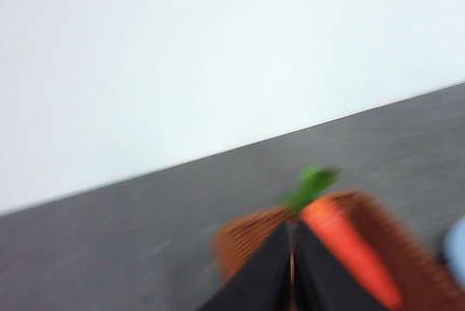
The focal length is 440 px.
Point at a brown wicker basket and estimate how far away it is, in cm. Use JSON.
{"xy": [437, 308], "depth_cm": 41.0}
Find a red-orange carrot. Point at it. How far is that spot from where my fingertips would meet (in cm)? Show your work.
Where the fingertips would meet: pixel (295, 232), depth ≈ 12.3 cm
Red-orange carrot: pixel (322, 213), depth ≈ 49.7 cm
Ahead = object depth − fingertip depth = 49.7 − 12.3 = 37.4 cm
Right of the fingertips ≈ 3.3 cm
Down from the fingertips ≈ 6.9 cm
Distance = √(ahead² + right² + down²) = √(37.4² + 3.3² + 6.9²) = 38.2 cm
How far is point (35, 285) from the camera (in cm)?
55.0
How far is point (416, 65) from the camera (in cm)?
92.5
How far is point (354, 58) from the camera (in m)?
0.848
